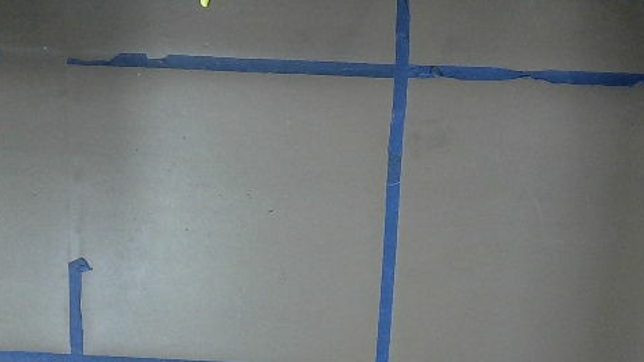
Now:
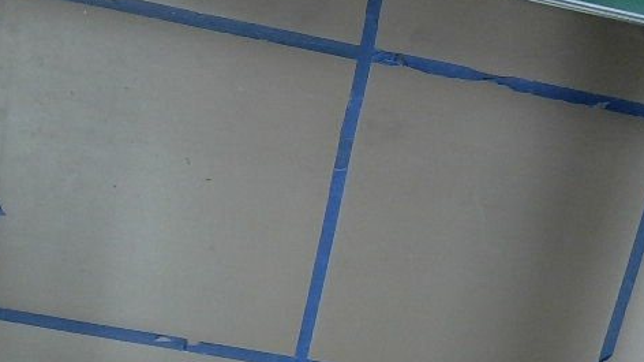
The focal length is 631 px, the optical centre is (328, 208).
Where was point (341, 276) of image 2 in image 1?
[409, 286]
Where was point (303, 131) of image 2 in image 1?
[353, 153]
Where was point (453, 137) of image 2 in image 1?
[498, 136]
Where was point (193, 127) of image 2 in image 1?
[249, 165]
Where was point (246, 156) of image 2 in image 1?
[302, 184]
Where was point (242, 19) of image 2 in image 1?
[281, 58]
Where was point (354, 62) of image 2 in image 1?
[391, 80]
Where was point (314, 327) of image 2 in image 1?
[390, 338]
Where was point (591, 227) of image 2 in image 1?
out of view
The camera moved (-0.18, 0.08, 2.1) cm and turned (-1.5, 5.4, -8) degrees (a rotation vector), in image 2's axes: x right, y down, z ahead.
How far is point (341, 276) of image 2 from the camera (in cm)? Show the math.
Match in image 1: (409, 286)
Lens distortion: small
Without the rotation = (409, 286) rotated by (1.5, -5.4, 8) degrees = (339, 275)
Shift in x = 339 - 341 = -2 px, too small to triangulate
Depth: about 48.6 cm
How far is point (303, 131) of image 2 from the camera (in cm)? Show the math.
Match in image 1: (353, 153)
Lens distortion: small
Without the rotation = (353, 153) rotated by (1.5, -5.4, 8) degrees = (302, 136)
Shift in y = 136 - 131 = 5 px, too small to triangulate
Depth: about 46.3 cm
